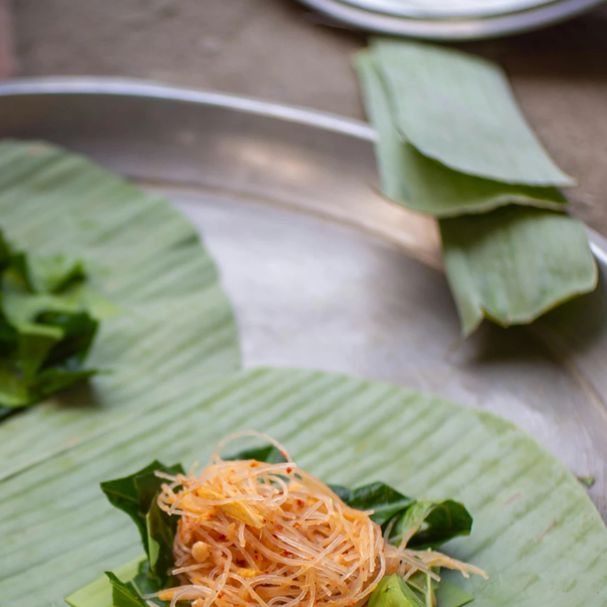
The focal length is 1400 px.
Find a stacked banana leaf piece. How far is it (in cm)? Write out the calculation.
Pixel: (475, 179)
Opposite edges: (388, 38), (551, 306)
Size in the image = √((551 − 388)² + (306 − 38)²) = 314 px
Real size ≈ 13.9 cm
Depth = focal length × real size ÷ size in the image = 1400 × 13.9 ÷ 314 = 62.0 cm
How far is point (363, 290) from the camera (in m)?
0.628
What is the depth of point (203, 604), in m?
0.459
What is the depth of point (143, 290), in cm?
63.9
